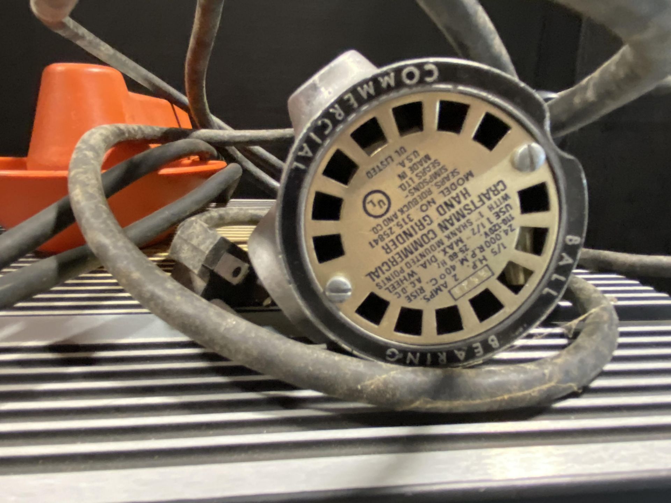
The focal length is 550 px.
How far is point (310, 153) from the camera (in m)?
0.138
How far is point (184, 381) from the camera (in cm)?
15.1
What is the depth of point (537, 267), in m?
0.144
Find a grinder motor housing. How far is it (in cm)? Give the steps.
Pixel: (420, 212)
Edge pixels: (249, 247), (584, 180)
Apparent size = sqrt((584 - 249)^2 + (247 - 180)^2) = 342 px
True size ≈ 8.8 cm
Depth = focal length * true size / apparent size = 550 * 8.8 / 342 = 14.2 cm
